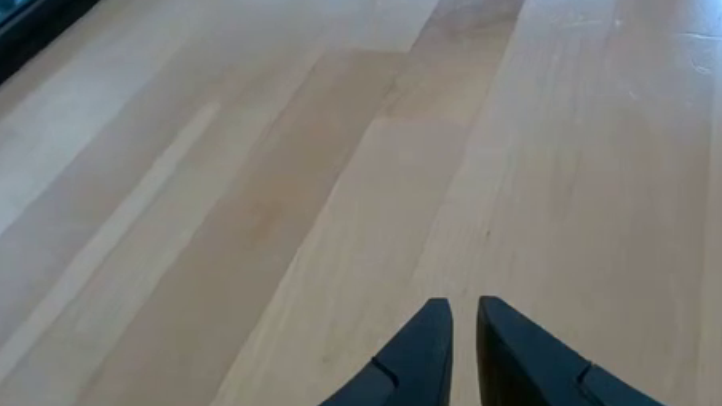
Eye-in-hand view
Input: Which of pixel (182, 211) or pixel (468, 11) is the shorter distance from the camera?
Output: Pixel (182, 211)
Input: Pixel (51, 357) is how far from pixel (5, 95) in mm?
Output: 203 mm
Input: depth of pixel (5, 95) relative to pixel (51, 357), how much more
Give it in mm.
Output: 131 mm
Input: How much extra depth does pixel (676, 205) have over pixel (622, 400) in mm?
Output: 118 mm
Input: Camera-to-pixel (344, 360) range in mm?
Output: 169 mm
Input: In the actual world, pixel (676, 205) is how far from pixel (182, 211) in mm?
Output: 198 mm
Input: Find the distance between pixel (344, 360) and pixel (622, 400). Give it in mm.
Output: 119 mm
